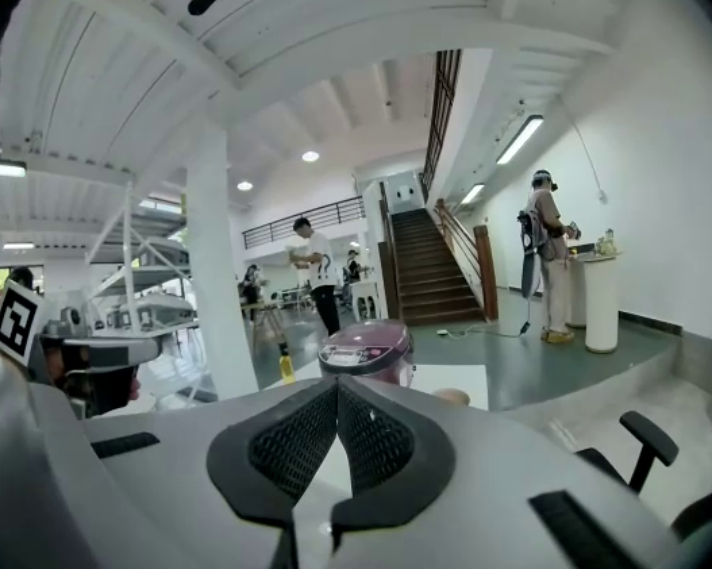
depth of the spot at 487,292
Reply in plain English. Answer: The spot at 487,292 lies at roughly 2.54 m from the camera.
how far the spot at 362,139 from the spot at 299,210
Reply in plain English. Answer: From the spot at 362,139 to the spot at 299,210 it is 3.60 m.
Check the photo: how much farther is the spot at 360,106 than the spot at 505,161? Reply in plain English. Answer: Relative to the spot at 505,161, the spot at 360,106 is further back by 2.92 m.
